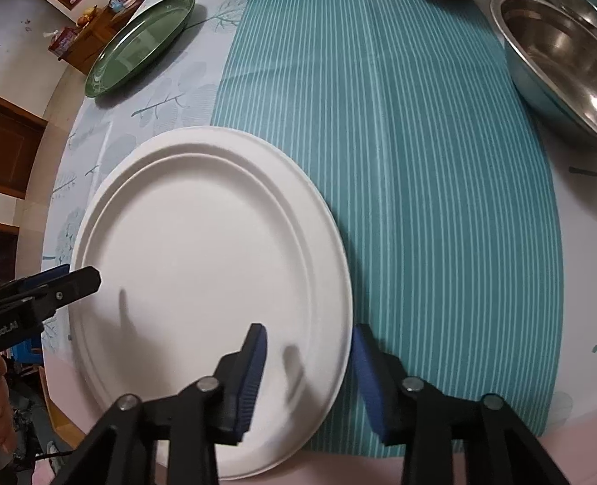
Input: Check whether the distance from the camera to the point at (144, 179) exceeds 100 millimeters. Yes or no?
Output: yes
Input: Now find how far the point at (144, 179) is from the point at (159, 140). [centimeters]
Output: around 3.0 centimeters
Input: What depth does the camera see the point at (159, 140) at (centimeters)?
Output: around 16.4 centimeters
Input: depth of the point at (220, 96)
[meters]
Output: around 0.183 meters
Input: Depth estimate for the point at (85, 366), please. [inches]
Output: around 6.2 inches
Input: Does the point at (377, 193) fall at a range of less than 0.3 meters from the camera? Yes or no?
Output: yes
